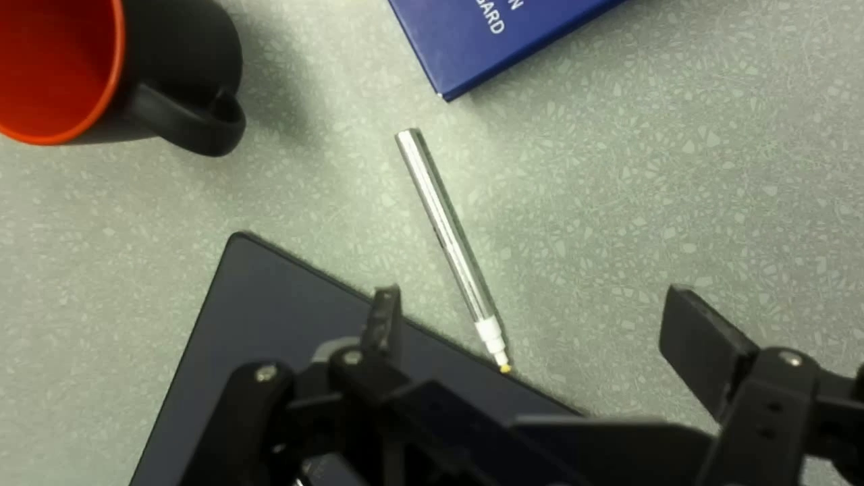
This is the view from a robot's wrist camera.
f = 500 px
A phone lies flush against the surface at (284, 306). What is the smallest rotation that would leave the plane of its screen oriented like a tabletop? 3°
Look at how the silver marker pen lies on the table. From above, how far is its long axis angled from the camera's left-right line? 65°
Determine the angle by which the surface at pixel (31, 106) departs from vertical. 4°
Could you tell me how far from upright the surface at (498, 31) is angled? 89°
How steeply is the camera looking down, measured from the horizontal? 72°
